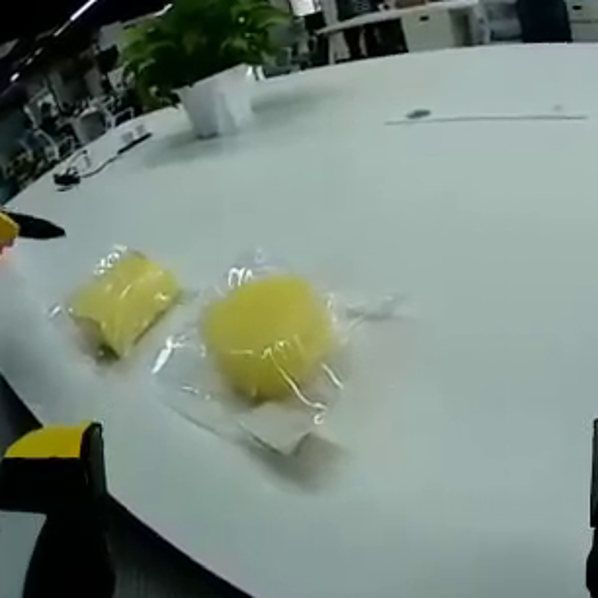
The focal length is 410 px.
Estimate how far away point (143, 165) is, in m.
0.829
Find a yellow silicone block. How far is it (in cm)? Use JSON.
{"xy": [270, 331], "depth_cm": 23.6}
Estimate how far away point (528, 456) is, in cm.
16.9
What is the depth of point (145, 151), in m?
0.946
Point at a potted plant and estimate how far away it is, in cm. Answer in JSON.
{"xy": [192, 53], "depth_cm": 69.8}
